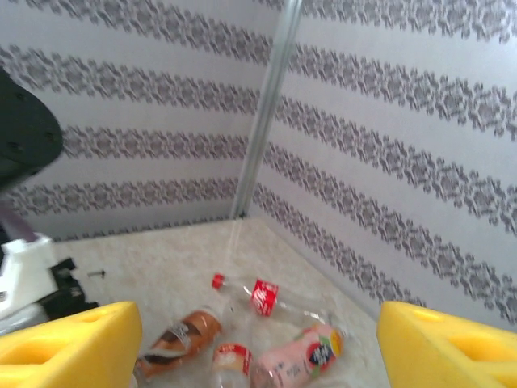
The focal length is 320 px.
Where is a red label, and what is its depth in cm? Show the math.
Position in the image: (264, 293)
Opposite edges: (258, 313), (268, 282)
Size in the image = sqrt((268 - 258)^2 + (313 - 282)^2) = 33 px
True size ≈ 6.0 cm
Distance from the camera = focal length * true size / size in the image = 320 * 6.0 / 33 = 58.2 cm
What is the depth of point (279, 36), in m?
0.819
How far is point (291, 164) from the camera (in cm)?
87.6
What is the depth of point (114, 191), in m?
0.761
